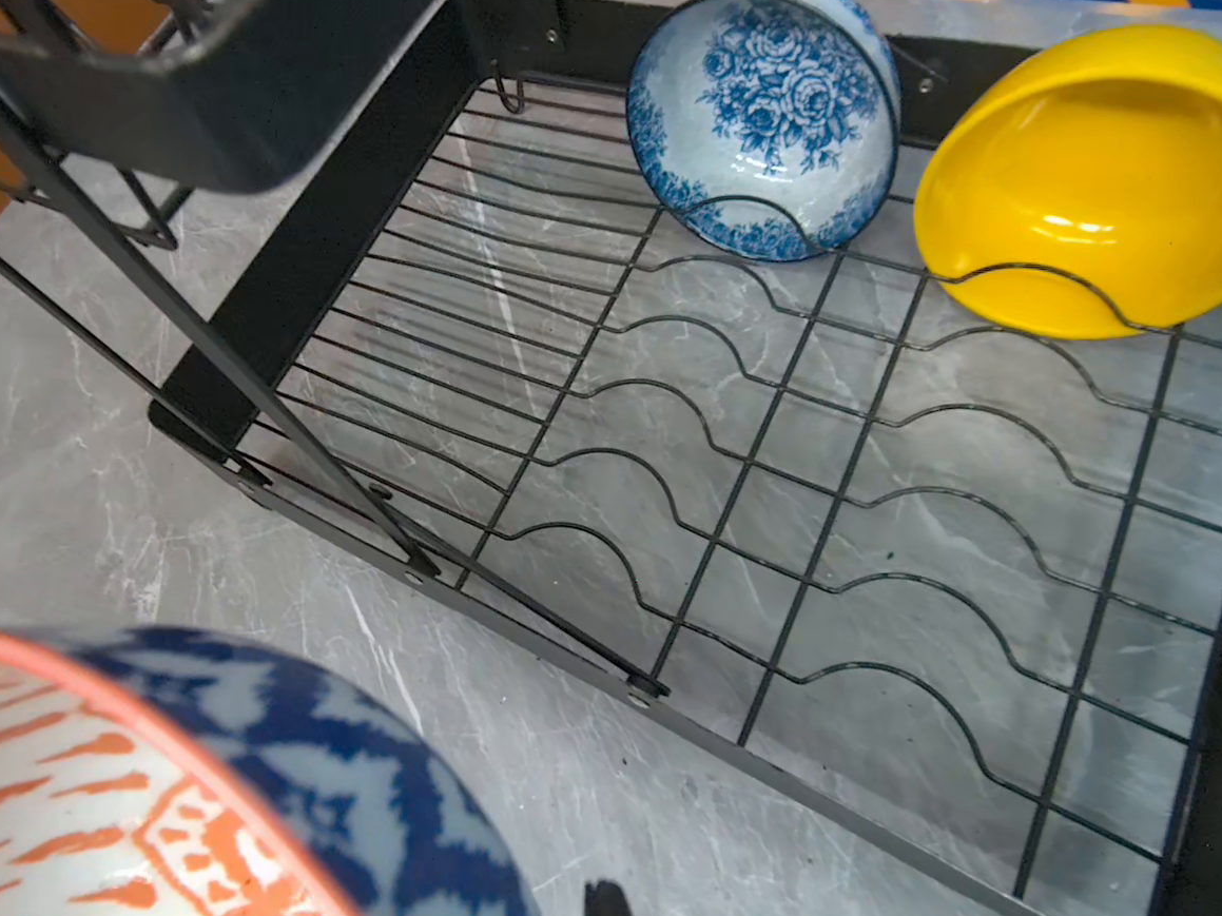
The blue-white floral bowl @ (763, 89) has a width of 0.12 m.
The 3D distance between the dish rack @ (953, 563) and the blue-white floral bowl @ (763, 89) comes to 0.22 m.
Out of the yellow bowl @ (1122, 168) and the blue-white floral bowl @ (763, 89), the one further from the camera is the blue-white floral bowl.
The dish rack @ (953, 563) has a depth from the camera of 0.28 m.
